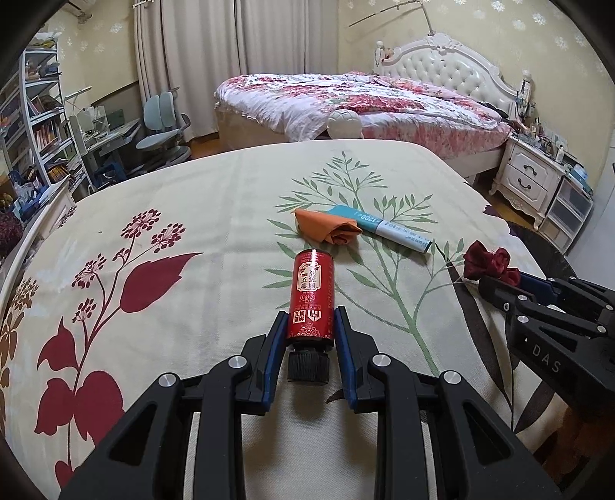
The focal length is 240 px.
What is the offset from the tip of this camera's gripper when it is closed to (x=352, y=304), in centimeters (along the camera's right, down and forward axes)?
(2.9, -0.5, 2.1)

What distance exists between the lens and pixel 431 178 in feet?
0.920

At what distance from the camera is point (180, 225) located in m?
0.217

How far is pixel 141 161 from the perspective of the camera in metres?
1.959

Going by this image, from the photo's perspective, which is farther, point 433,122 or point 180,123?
point 180,123

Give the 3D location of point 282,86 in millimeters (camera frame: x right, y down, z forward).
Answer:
(-150, -961, 1059)

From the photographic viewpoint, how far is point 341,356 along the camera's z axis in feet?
0.290

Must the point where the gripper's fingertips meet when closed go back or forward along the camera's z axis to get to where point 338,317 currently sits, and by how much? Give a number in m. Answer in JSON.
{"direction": "back", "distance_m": 0.022}

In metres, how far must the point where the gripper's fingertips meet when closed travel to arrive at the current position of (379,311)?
0.049

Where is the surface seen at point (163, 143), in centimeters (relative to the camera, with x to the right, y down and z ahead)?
(-133.5, -105.0, 166.6)

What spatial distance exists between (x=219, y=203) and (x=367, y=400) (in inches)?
9.37

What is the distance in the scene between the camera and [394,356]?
125 millimetres

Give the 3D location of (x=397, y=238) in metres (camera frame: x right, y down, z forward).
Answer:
(0.071, -0.016, 0.181)

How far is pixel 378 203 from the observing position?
0.232 m

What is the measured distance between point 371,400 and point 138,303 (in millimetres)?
182

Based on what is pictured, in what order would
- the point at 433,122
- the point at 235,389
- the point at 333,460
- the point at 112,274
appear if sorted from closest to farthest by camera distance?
the point at 235,389 < the point at 333,460 < the point at 112,274 < the point at 433,122

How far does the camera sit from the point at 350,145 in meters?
0.351

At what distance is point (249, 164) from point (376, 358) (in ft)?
1.016

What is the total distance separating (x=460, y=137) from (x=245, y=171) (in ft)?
3.608

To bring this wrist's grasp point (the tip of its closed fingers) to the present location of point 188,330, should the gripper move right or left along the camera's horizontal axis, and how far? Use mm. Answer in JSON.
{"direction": "left", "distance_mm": 81}

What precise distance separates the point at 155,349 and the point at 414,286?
18.9cm

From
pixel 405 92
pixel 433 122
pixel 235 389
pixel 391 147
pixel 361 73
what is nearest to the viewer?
pixel 235 389

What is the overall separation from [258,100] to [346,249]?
102.3 cm

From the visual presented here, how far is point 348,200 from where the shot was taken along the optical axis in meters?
0.235

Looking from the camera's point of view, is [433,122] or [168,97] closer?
[433,122]

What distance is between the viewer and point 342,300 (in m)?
0.154

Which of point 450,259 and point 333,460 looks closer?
point 333,460
